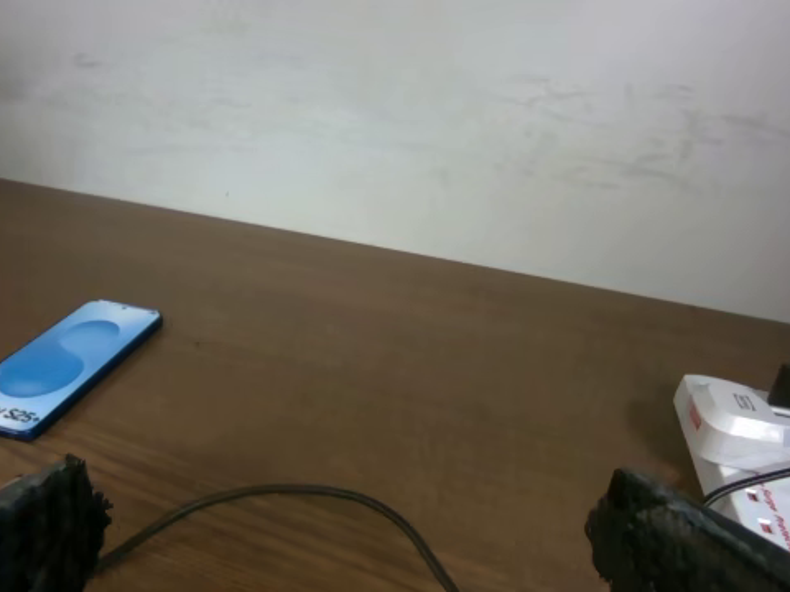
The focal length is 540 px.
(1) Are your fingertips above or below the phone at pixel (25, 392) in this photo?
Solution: below
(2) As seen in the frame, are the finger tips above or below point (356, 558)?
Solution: above
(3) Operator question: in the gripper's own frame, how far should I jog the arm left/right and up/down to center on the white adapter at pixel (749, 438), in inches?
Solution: right: 9.1, down: 5.3
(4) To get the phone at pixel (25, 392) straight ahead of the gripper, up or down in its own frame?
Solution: down
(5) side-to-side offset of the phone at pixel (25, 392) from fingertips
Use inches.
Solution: left: 8.8
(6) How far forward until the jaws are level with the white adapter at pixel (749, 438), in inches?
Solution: 7.0
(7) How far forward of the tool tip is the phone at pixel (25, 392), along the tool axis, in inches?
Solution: 8.9
